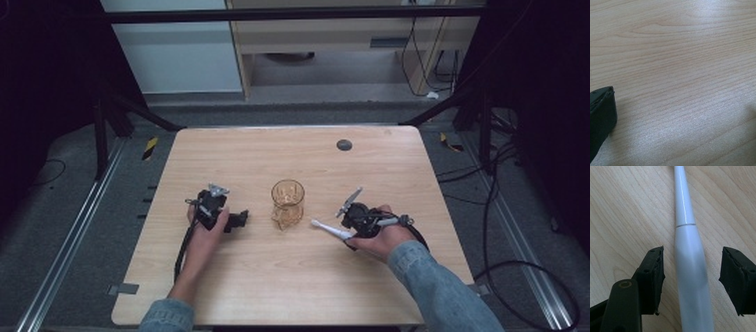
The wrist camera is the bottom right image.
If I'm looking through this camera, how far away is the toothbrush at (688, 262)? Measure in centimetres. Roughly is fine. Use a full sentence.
The distance between the lens and the toothbrush at (688, 262) is 9 cm.

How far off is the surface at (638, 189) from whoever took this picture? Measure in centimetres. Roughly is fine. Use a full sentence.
The camera sees the surface at (638, 189) at a depth of 13 cm.

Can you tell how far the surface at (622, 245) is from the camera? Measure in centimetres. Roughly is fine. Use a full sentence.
The surface at (622, 245) lies at roughly 13 cm from the camera.

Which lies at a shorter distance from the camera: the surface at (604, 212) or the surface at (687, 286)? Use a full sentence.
Comparing the surface at (604, 212) and the surface at (687, 286), the smaller distance from the camera belongs to the surface at (687, 286).

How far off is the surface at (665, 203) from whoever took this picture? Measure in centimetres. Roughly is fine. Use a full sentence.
In camera coordinates, the surface at (665, 203) has a depth of 13 cm.

